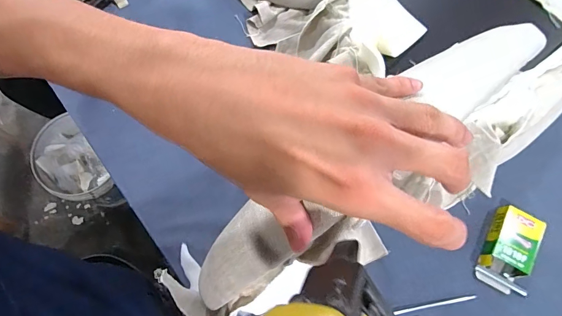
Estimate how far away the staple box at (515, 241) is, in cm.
69.3
